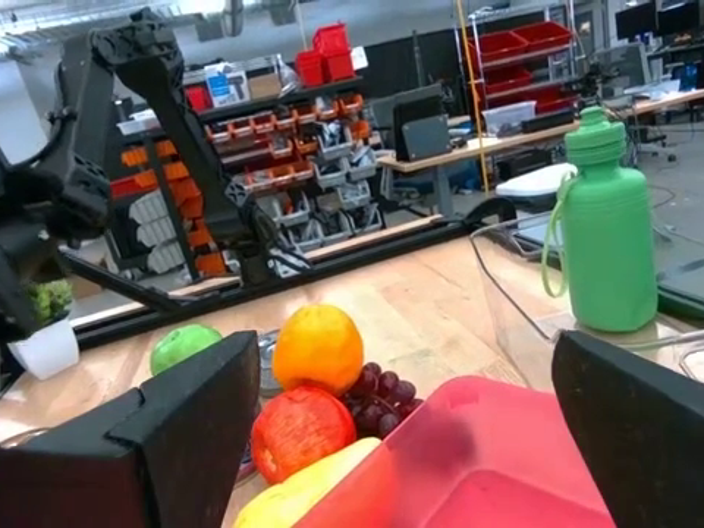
Question: Held up as a printed transparency and seen from its printed side, which side of the green apple would the orange at <319, 345> be on, right or left? Answer in JSON.
Answer: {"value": "right"}

Question: Gripper's trailing side when heading for the green bottle at <602, 207>, camera view: left or right? Answer in JSON.
Answer: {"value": "left"}

Question: Sweeping a sheet leftward across the whole view, which ends up covered last: the green apple or the green bottle at <602, 207>? Answer in JSON.
Answer: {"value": "the green apple"}

Question: If y counts upward from the bottom of the image, does max(y of the green apple, y of the green bottle at <602, 207>) equal the y of the green apple? Answer in JSON.
Answer: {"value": "no"}

Question: With y pointing up, when moving the mouse from the green bottle at <602, 207> to the green apple, is the vertical offset negative or positive? Answer in JSON.
Answer: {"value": "negative"}

